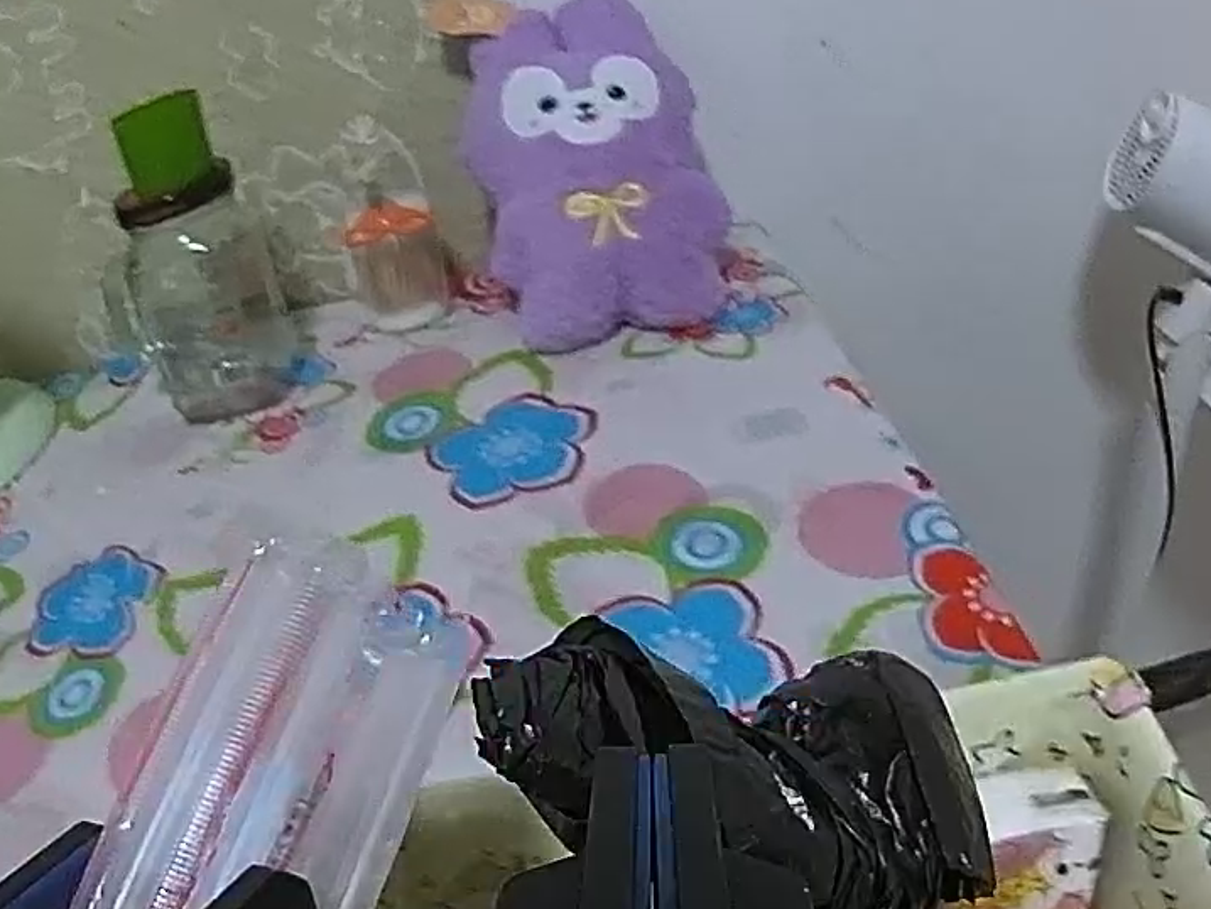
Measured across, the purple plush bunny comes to 12.2 cm.
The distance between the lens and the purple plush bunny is 55.2 cm.
